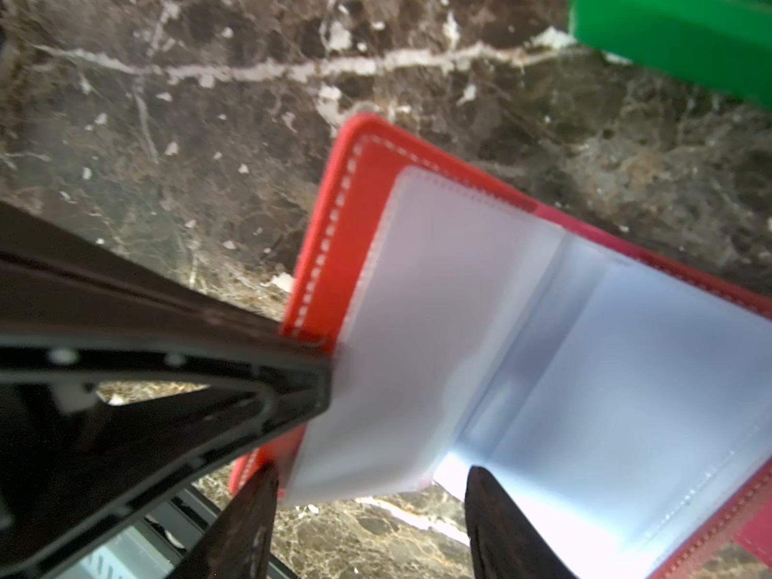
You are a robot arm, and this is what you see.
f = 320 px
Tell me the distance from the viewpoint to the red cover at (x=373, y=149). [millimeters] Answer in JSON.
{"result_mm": 61}
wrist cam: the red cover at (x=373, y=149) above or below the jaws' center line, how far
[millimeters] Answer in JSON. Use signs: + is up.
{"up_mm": 84}
